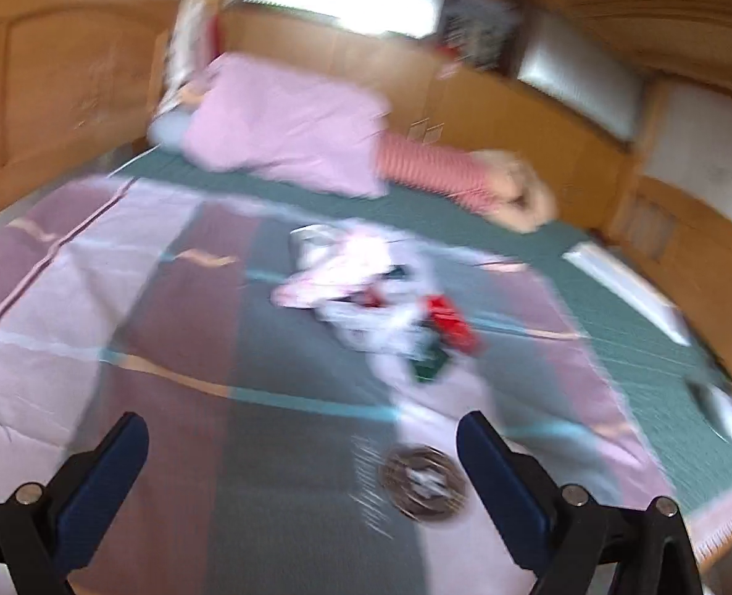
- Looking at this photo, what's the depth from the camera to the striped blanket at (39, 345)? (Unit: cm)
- Roughly 25.5 centimetres.
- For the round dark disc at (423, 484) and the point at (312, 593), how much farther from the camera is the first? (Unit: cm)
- The gap is 10.0 centimetres.
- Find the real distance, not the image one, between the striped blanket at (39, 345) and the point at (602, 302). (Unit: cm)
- It's about 111.2 centimetres.
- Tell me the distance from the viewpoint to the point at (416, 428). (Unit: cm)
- I'd say 34.0 centimetres.
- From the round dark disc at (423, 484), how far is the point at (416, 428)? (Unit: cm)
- 6.1 centimetres
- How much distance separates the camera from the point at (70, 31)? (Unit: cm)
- The depth is 37.2 centimetres.
